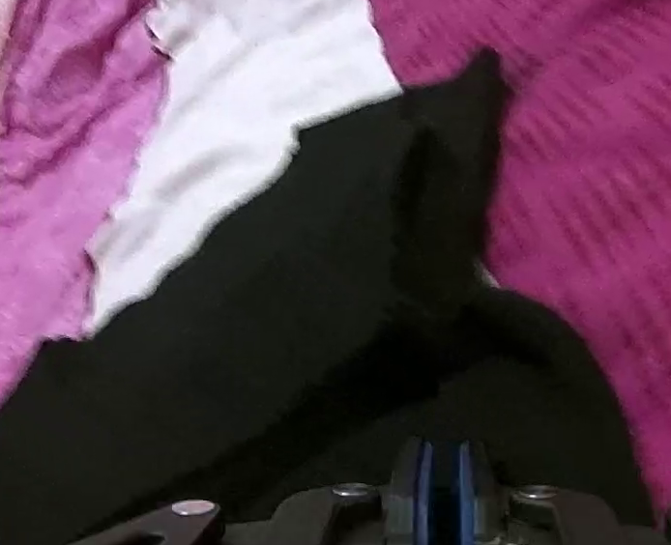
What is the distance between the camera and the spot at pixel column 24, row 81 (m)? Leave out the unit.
1.098
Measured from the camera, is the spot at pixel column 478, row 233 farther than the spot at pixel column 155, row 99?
No
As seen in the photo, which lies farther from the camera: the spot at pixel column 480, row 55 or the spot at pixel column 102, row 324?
spot at pixel column 102, row 324
